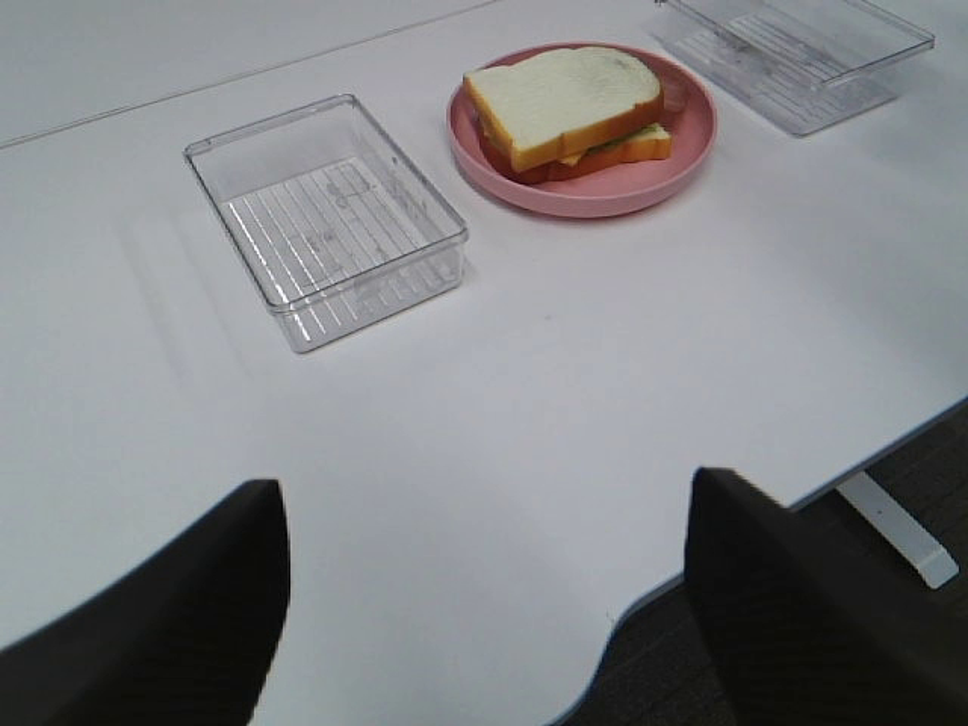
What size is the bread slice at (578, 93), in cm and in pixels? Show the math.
Real size ≈ 13.8 cm
Edges: (484, 125), (649, 70)
Size in pixels = √((649 - 484)² + (125 - 70)²) = 174 px
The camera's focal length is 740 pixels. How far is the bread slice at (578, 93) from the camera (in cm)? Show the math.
Depth = focal length × real size / size in pixels = 740 × 13.8 / 174 = 58.7 cm
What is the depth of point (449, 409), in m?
0.438
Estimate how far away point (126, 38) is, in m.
0.740
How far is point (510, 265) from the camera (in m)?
0.518
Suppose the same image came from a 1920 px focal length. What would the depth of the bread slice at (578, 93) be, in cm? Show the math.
Depth = focal length × real size / size in pixels = 1920 × 13.8 / 174 = 152.3 cm
